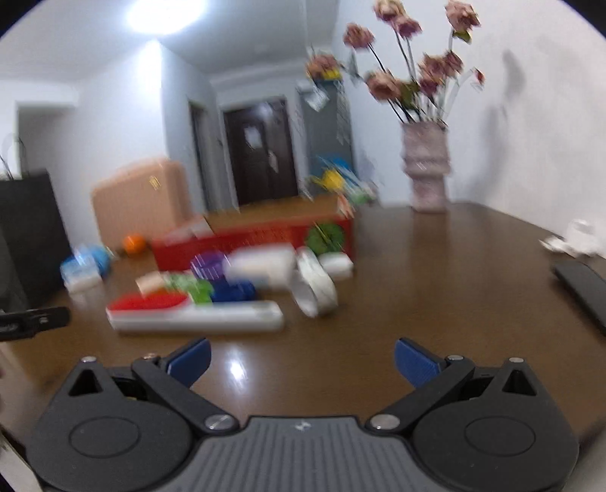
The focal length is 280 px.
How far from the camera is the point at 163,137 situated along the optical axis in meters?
2.461

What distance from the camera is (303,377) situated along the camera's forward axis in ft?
0.669

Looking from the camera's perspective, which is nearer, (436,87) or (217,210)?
(436,87)

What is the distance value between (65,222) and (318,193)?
3.437 m

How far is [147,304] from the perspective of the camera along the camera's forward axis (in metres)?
0.291

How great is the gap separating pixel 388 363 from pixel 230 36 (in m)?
3.846

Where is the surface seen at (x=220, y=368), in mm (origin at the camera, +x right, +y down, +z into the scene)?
(-72, 82, 224)

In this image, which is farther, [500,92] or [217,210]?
[217,210]

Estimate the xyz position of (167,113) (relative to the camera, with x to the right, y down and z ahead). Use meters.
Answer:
(-1.514, -1.770, 2.485)

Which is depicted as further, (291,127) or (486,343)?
(291,127)

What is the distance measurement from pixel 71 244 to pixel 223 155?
2895 millimetres

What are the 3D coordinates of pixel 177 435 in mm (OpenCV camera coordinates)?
(-27, 34, 48)

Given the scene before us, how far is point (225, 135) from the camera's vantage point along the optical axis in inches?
175.07

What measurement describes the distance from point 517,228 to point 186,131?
143.63 inches

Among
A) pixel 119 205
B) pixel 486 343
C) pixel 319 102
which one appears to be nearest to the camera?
pixel 486 343

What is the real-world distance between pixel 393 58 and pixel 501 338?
1527 mm

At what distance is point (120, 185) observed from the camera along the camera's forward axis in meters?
0.655

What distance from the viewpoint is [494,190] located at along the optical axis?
24.64 inches

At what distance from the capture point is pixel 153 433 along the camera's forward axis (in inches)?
1.82

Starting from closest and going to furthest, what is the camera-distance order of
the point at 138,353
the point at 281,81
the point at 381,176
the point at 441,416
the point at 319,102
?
the point at 441,416 < the point at 138,353 < the point at 381,176 < the point at 319,102 < the point at 281,81

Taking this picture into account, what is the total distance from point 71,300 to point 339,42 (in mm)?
3249

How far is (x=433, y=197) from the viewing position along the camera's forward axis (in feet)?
2.140

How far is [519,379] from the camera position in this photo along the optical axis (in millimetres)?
66
